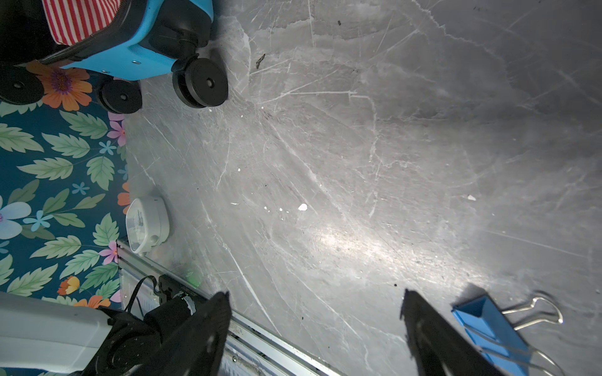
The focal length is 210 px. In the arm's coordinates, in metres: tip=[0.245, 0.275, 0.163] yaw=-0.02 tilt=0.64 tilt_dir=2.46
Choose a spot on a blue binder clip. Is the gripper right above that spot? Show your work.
Blue binder clip: at (504, 349)
Where the gripper would land: (385, 219)
Offset right in the picture ≈ 0.098 m
Offset up in the picture ≈ -0.081 m
Picture right, in the arm's axes = (cos(yaw), sin(yaw)) = (cos(-0.02), sin(-0.02)) = (1.000, -0.020)
Picture up, in the arm's axes = (-sin(yaw), cos(yaw)) = (0.020, 1.000)
Move = offset right × picture right + offset up × picture up = 0.098 × (1.000, -0.020) + (-0.081) × (0.020, 1.000) = (0.096, -0.083) m
New position = tip + move = (0.245, 0.275) + (0.096, -0.083) = (0.341, 0.192) m
Distance to move = √(0.096² + (-0.083)²) = 0.127 m
Lined up (within 0.02 m)? 0.127 ≥ 0.02, so no
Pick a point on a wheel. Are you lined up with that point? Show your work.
Wheel: at (205, 77)
Where the gripper would land: (385, 219)
Offset right in the picture ≈ -0.226 m
Offset up in the picture ≈ 0.163 m
Picture right, in the arm's axes = (cos(yaw), sin(yaw)) = (cos(-0.02), sin(-0.02)) = (1.000, -0.020)
Picture up, in the arm's axes = (-sin(yaw), cos(yaw)) = (0.020, 1.000)
Move = offset right × picture right + offset up × picture up = -0.226 × (1.000, -0.020) + 0.163 × (0.020, 1.000) = (-0.223, 0.168) m
New position = tip + move = (0.245, 0.275) + (-0.223, 0.168) = (0.022, 0.443) m
Distance to move = √((-0.223)² + 0.168²) = 0.279 m
Lined up (within 0.02 m)? 0.279 ≥ 0.02, so no
